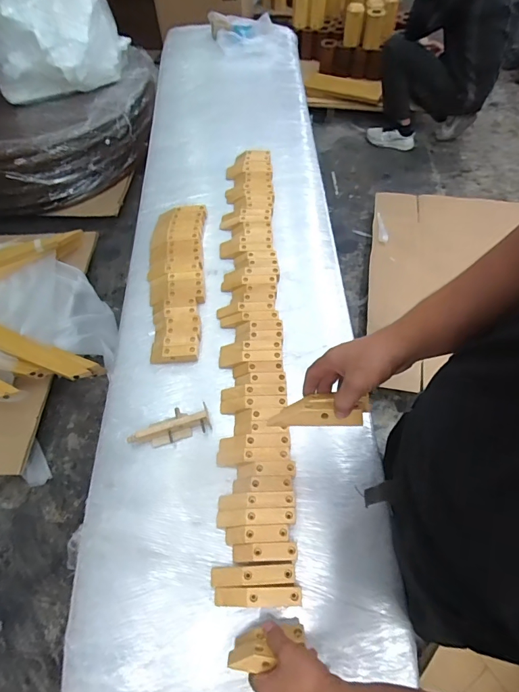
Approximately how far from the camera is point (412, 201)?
187.3 cm

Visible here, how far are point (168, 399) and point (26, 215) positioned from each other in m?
1.772

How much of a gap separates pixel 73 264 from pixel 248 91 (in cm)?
102.2

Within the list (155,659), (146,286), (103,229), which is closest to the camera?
(155,659)

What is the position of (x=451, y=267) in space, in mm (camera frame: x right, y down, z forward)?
(815, -332, 1707)

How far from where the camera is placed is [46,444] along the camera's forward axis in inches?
58.25

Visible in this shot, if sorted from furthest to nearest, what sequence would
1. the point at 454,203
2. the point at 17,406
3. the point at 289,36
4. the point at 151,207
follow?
the point at 454,203
the point at 289,36
the point at 17,406
the point at 151,207

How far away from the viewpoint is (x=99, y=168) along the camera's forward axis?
2009 millimetres

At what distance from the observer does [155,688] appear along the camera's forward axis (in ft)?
1.848

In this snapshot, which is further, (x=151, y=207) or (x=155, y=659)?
(x=151, y=207)

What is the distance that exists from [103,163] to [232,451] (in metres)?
1.863

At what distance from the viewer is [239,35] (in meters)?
1.536

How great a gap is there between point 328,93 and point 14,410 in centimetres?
240.5

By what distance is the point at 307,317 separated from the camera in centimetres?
91.3

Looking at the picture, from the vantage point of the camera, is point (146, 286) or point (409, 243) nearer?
point (146, 286)

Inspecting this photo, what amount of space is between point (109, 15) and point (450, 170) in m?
1.942

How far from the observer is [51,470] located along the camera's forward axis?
142.8 centimetres

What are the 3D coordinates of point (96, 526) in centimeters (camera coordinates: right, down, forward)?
(-27.2, 30.2, 67.2)

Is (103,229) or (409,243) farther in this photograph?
(103,229)

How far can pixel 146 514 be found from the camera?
67.3cm

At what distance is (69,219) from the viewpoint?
2076 mm

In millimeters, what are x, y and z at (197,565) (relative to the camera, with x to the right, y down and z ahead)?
(-97, 345, 629)

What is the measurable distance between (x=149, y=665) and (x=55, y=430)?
44.53 inches
